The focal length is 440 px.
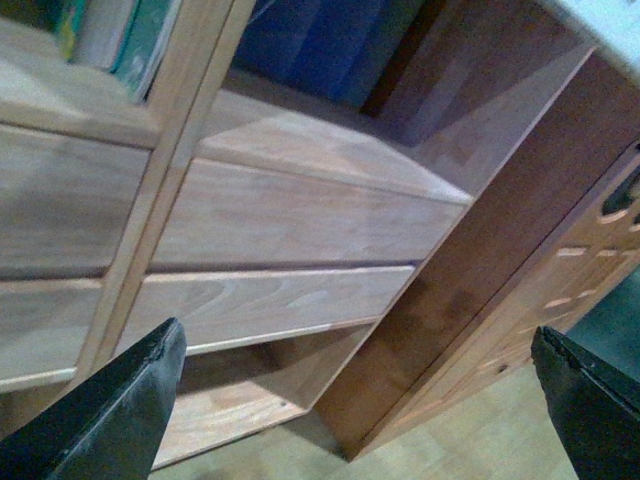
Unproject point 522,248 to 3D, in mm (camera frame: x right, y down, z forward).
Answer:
(381, 17, 823)

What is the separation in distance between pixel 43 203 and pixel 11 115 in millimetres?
73

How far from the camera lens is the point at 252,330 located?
2.072 ft

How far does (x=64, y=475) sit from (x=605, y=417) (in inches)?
3.51

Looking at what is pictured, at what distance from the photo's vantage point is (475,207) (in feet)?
2.799

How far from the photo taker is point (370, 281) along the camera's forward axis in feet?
2.388

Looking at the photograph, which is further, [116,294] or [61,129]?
[116,294]

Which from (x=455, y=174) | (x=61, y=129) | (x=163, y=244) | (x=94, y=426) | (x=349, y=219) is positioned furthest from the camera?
(x=455, y=174)

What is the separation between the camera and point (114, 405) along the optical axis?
7.1 centimetres

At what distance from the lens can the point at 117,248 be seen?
0.415 metres

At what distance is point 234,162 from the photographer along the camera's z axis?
407 mm

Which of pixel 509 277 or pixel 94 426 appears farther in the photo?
pixel 509 277

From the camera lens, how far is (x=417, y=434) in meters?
1.160

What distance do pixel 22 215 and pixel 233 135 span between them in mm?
188

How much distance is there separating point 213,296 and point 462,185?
0.467 m

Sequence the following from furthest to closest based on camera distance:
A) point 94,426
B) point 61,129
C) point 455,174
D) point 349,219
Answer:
1. point 455,174
2. point 349,219
3. point 61,129
4. point 94,426

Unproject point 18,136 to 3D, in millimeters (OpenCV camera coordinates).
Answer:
(-209, -72, 301)

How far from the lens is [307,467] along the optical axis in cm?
93.4

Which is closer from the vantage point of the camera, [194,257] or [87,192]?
[87,192]

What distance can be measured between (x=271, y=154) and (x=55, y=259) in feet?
0.712

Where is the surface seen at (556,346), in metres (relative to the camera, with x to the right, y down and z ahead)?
(0.050, 0.023, 0.092)

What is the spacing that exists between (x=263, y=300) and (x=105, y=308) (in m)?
0.204

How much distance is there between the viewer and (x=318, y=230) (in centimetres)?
56.5
